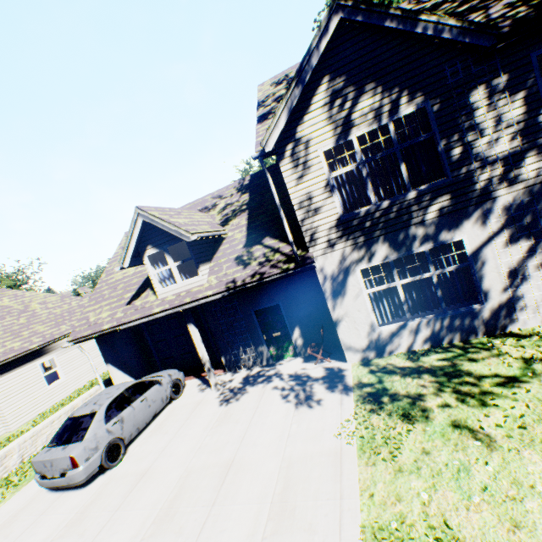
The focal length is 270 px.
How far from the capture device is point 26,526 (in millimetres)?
6465

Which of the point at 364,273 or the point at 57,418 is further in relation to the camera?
the point at 57,418

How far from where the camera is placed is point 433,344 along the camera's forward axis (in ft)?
25.5

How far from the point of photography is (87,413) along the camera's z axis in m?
7.87

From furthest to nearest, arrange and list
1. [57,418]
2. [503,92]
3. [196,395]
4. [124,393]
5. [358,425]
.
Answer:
1. [57,418]
2. [196,395]
3. [124,393]
4. [503,92]
5. [358,425]

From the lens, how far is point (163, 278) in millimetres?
10281

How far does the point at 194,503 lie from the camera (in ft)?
17.7

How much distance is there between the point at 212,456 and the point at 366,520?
386 centimetres

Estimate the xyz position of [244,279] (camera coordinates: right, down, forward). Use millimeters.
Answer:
(-861, 260, 8742)

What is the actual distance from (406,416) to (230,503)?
3873 millimetres

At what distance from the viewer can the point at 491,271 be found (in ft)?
23.2

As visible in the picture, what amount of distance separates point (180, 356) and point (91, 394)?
427 centimetres

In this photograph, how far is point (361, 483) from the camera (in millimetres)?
4605

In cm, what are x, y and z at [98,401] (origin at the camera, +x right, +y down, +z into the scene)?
(-527, 400, 828)

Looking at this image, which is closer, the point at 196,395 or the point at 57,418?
the point at 196,395

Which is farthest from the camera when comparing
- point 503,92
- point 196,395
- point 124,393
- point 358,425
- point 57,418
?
point 57,418

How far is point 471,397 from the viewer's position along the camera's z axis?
5555 millimetres

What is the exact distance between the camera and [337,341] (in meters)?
9.77

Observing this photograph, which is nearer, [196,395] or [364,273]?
[364,273]

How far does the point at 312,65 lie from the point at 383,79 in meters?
1.83

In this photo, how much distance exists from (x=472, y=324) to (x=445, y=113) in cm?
557

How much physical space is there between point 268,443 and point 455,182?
7.90 m

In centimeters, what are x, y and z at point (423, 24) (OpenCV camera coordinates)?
(342, -553, 609)
